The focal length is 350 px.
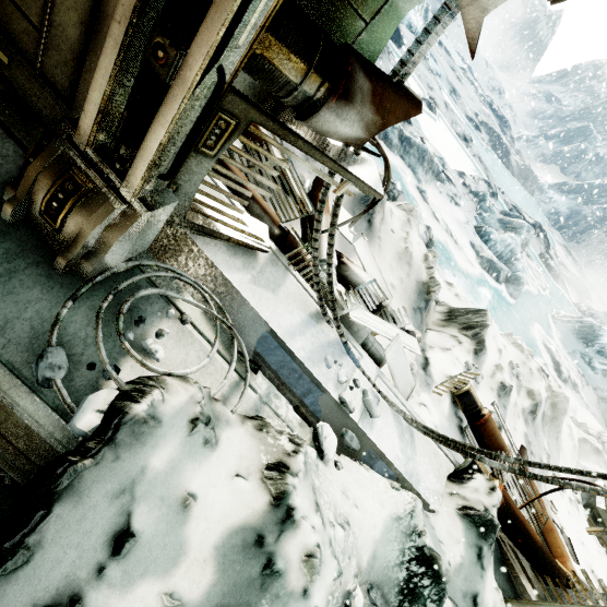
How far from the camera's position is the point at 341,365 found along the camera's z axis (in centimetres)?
246

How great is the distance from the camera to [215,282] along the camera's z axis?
208 cm

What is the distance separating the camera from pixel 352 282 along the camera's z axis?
3.30 metres

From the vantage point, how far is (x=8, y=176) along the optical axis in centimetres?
158

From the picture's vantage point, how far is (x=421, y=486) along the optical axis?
8.11 ft

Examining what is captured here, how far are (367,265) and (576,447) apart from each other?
5.81 meters

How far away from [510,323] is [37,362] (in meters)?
12.6

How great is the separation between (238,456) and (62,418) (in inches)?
27.9

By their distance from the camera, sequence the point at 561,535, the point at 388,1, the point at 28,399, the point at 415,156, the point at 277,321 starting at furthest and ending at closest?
1. the point at 415,156
2. the point at 561,535
3. the point at 277,321
4. the point at 388,1
5. the point at 28,399

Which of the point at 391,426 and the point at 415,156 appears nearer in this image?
the point at 391,426

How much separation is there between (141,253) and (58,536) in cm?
126

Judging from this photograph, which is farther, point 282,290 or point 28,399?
point 282,290

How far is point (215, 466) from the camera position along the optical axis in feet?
4.73

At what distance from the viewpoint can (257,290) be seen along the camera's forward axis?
7.46ft

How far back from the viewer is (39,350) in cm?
135

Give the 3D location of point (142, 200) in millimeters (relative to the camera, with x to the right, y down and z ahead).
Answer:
(-672, -428, 1484)

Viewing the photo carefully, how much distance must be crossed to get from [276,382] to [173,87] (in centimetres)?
148

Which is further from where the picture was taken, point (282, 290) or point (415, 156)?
point (415, 156)

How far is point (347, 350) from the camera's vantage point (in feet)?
8.45

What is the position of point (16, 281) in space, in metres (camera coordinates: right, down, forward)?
(-1.15, -0.09, 1.41)

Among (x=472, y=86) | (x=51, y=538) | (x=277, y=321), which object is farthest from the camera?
(x=472, y=86)

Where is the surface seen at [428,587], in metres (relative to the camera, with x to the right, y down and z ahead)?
(0.69, 1.56, 1.84)

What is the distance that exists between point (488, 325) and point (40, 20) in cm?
514
